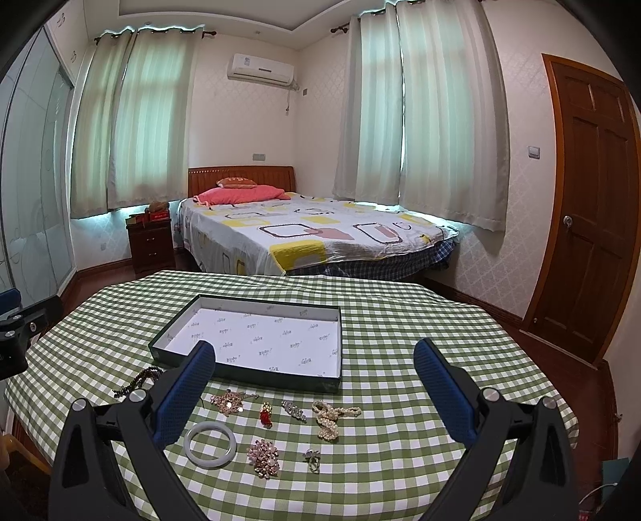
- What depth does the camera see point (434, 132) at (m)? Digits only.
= 1.426
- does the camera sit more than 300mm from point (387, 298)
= yep
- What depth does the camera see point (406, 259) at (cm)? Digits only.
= 123.9
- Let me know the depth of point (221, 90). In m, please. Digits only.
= 2.096
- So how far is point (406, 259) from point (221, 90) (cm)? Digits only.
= 270.9
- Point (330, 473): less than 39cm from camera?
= yep
